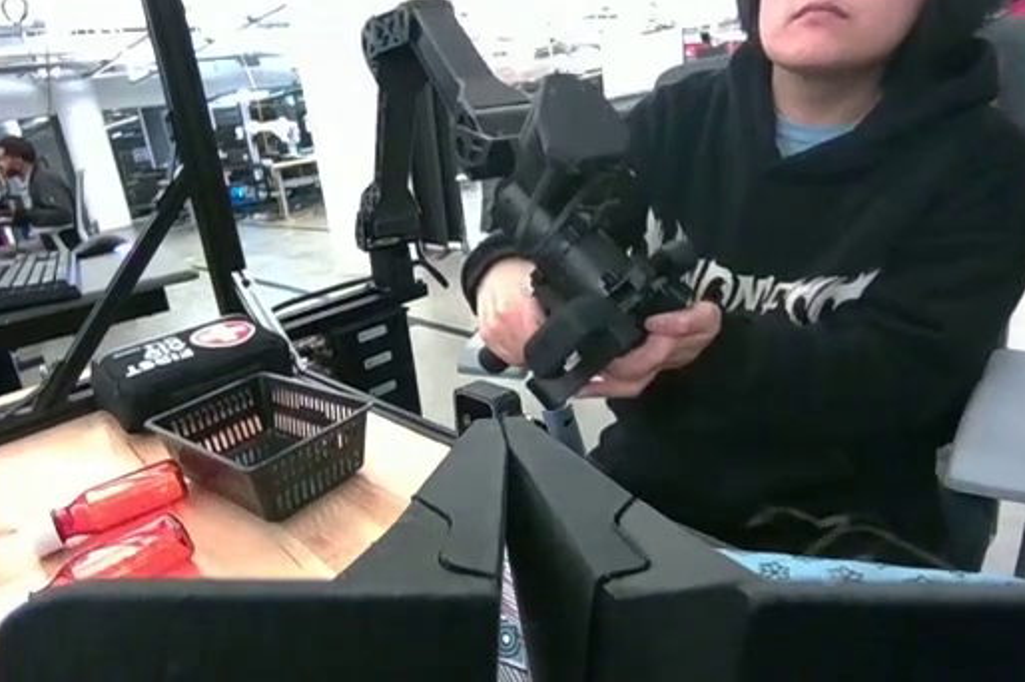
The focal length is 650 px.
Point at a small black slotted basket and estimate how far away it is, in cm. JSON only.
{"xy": [264, 439], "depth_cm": 57.8}
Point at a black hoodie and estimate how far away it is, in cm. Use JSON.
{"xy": [866, 236], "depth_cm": 48.5}
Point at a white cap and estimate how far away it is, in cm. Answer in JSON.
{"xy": [42, 531], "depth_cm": 47.6}
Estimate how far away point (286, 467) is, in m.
0.443
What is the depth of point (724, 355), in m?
0.491
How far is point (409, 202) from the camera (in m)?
0.887
